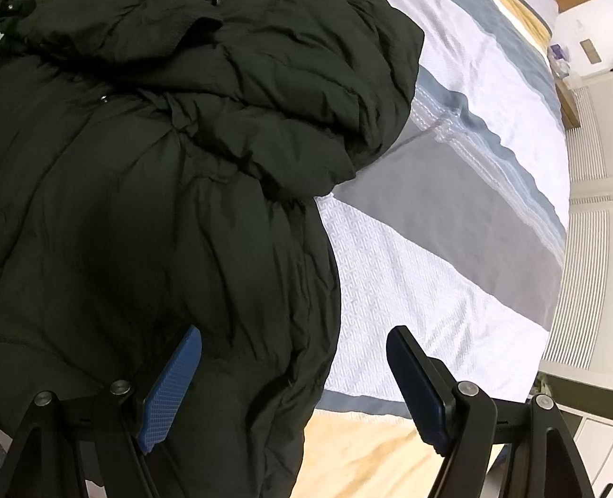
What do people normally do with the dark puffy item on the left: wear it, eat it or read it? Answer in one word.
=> Wear
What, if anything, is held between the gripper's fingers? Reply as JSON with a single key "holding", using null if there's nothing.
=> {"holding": null}
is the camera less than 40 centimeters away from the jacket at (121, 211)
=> Yes.
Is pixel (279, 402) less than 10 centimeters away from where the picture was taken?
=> No.
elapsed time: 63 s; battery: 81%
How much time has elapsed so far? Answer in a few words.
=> 63 seconds
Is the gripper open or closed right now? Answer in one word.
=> Open
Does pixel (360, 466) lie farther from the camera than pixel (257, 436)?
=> Yes.
